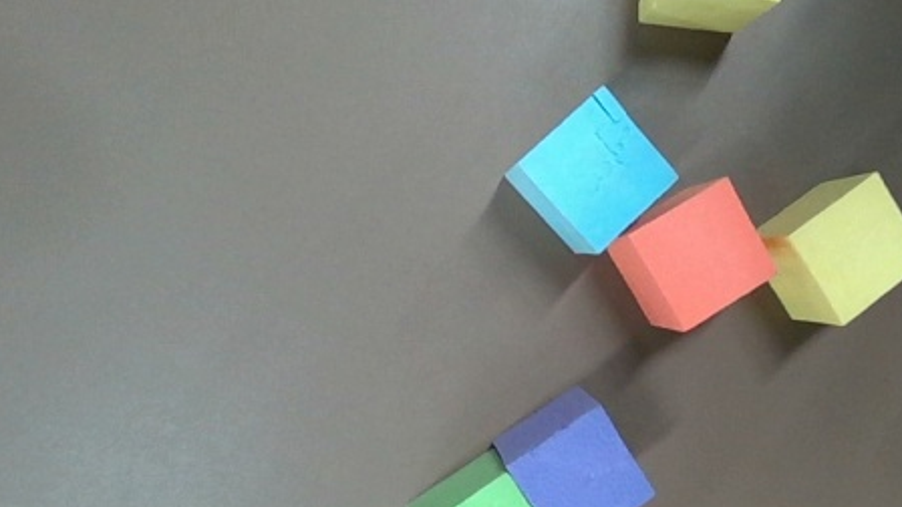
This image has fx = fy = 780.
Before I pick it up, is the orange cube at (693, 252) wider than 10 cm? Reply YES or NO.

NO

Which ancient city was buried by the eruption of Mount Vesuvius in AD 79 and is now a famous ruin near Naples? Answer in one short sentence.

The city was Pompeii.

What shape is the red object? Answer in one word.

Cube

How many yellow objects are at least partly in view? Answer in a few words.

Two yellow objects

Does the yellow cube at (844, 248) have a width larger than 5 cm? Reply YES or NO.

YES

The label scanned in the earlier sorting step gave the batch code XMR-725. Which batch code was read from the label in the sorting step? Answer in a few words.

Batch code XMR-725

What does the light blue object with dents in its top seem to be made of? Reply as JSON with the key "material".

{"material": "foam"}

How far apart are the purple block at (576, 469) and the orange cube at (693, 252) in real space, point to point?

12.8 cm

